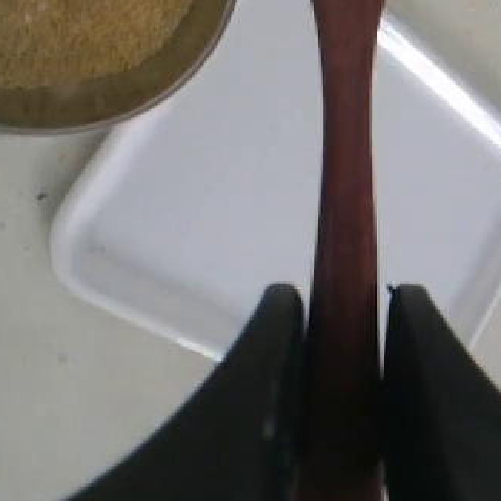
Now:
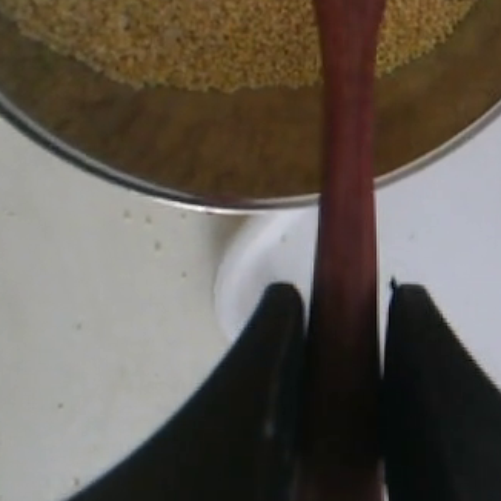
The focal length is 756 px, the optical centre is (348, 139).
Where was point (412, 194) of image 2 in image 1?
[190, 172]
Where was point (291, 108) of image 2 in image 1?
[73, 94]
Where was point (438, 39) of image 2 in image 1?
[164, 40]
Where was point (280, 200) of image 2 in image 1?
[65, 134]
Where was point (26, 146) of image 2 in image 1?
out of view
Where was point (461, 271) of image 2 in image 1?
[242, 229]
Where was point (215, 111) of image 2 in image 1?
[22, 100]
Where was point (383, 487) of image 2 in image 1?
on the gripper
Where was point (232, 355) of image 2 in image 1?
on the gripper
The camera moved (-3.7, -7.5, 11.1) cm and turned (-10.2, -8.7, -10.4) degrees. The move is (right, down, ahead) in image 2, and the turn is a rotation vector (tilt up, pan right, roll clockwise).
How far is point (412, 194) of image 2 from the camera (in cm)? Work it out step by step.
Match in image 1: (190, 172)
Lens distortion: small
With the camera's turn undone = (190, 172) rotated by (10.2, 8.7, 10.4) degrees = (314, 19)
Shift in y = 19 - 194 = -175 px
Pixels from centre = 19 - 139 = -120 px
Depth = (focal length * move down - pixels from centre * move ahead) / shift = (756 * (-7.5) - (-120) * 11.1) / (-175) = (-5670 - (-1332)) / (-175) = -4338 / (-175) = 24.8 cm
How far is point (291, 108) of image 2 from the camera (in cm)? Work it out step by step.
Match in image 1: (73, 94)
Lens distortion: small
With the camera's turn undone = (73, 94) rotated by (10.2, 8.7, 10.4) degrees = (215, -78)
Shift in y = -78 - 108 = -186 px
Pixels from centre = -78 - 139 = -217 px
Depth = (focal length * move down - pixels from centre * move ahead) / shift = (756 * (-7.5) - (-217) * 11.1) / (-186) = (-5670 - (-2408.7)) / (-186) = -3261.3 / (-186) = 17.5 cm
